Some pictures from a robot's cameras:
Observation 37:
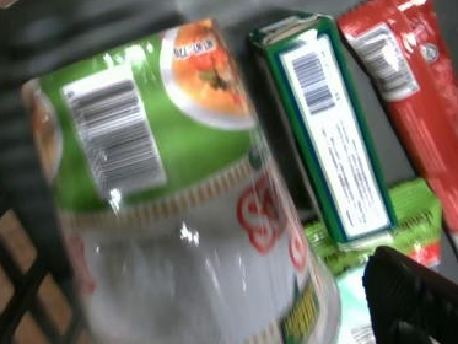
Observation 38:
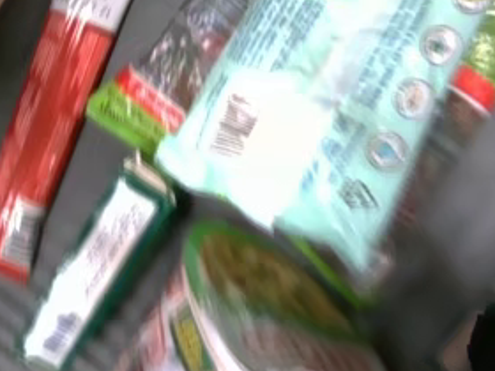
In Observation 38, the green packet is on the left.
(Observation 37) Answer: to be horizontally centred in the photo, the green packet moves left.
